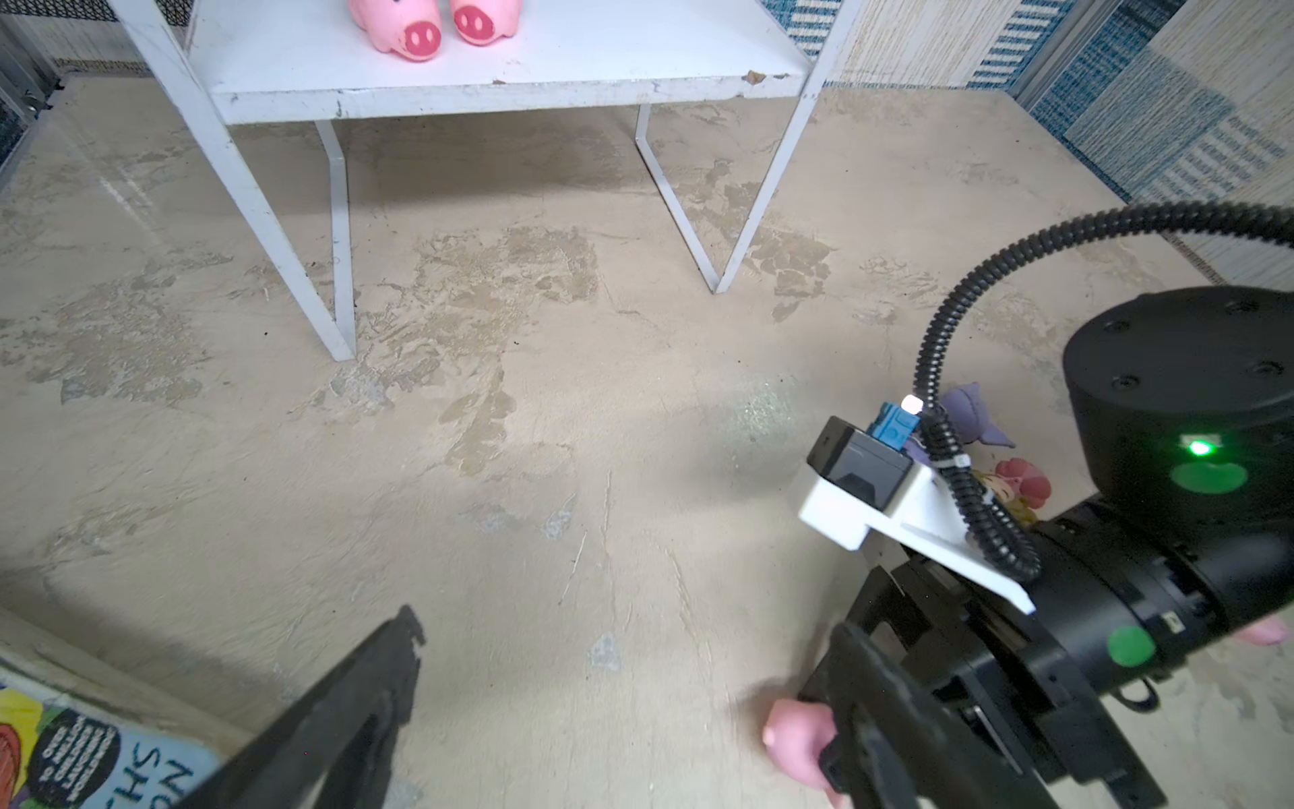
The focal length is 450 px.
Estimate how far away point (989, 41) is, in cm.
62.5
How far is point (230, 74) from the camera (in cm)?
17.5
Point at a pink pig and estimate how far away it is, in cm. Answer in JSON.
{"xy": [406, 26], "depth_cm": 18.3}
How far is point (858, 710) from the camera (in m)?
0.083
